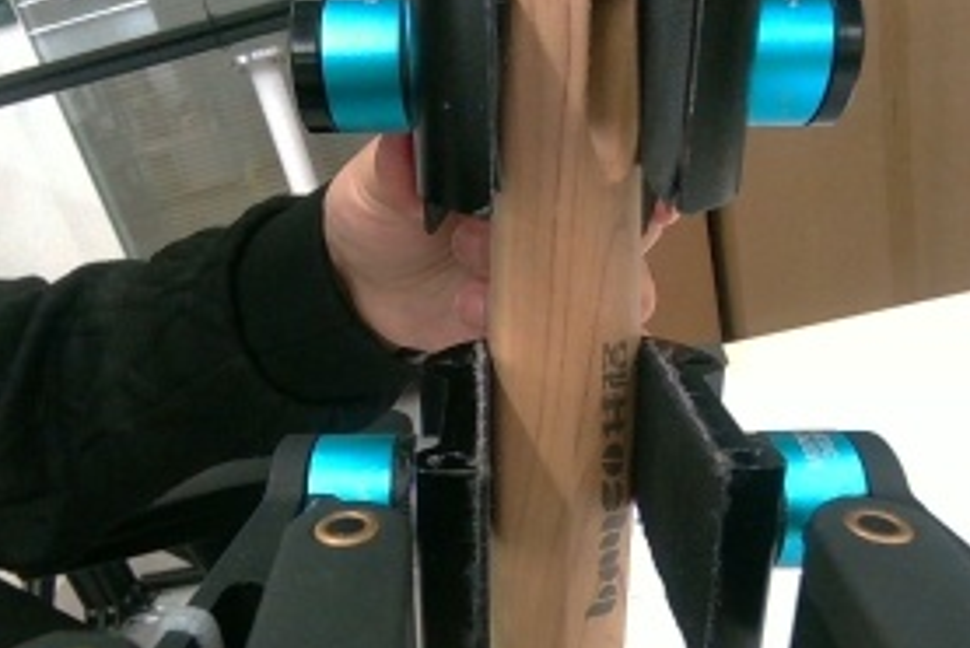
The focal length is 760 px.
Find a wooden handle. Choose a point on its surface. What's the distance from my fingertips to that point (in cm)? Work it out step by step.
Where the fingertips would meet: at (546, 422), depth ≈ 11.2 cm
Wooden handle: at (565, 211), depth ≈ 8.7 cm
Ahead = object depth - fingertip depth = 8.7 - 11.2 = -2.5 cm
Right of the fingertips ≈ 0.0 cm
Down from the fingertips ≈ -2.6 cm
Distance = √(ahead² + right² + down²) = √((-2.5)² + 0.0² + (-2.6)²) = 3.6 cm
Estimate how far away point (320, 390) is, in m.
0.293
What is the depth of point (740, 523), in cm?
7.3
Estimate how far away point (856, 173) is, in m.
1.717
